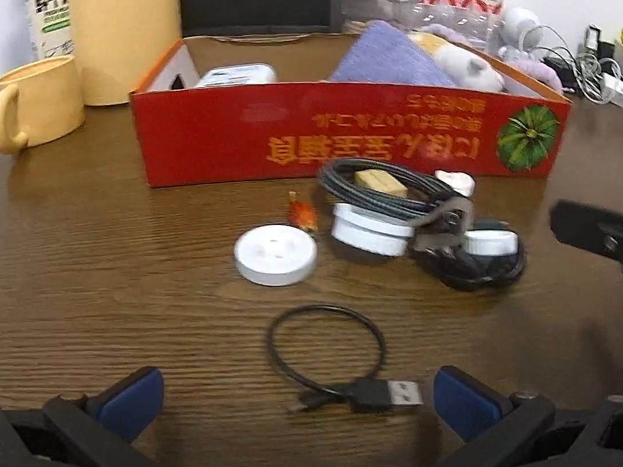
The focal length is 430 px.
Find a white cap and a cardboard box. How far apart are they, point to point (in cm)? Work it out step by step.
White cap: at (275, 253), depth ≈ 21.1 cm
Cardboard box: at (240, 132), depth ≈ 26.0 cm
Offset in the image plane ≈ 8.2 cm
Depth offset = 26.0 − 21.1 = 4.9 cm
Total distance = √(offset in the image plane² + depth offset²) = √(8.2² + 4.9²) = 9.6 cm
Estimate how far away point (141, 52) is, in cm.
40.9
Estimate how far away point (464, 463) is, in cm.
6.7
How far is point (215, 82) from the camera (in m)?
0.303
